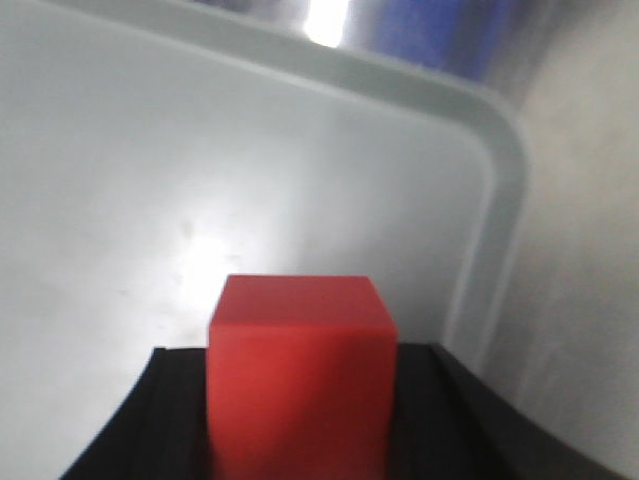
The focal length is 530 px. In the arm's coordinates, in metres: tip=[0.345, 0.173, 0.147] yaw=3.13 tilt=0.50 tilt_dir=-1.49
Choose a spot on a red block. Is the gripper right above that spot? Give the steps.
Red block: at (302, 347)
Where the gripper would land: (293, 373)
Offset right in the picture ≈ 0.002 m
Offset up in the picture ≈ 0.007 m
Picture right, in the arm's axes = (cos(yaw), sin(yaw)) = (cos(3.13), sin(3.13)) = (-1.000, 0.012)
Picture up, in the arm's axes = (-sin(yaw), cos(yaw)) = (-0.012, -1.000)
Move = offset right * picture right + offset up * picture up = 0.002 * (-1.000, 0.012) + 0.007 * (-0.012, -1.000) = (-0.002, -0.007) m
Target = tip + move = (0.345, 0.173) + (-0.002, -0.007) = (0.343, 0.166) m
Length of the move = sqrt((-0.002)^2 + (-0.007)^2) = 0.007 m
Lined up (within 0.02 m)? 0.007 < 0.02, so yes
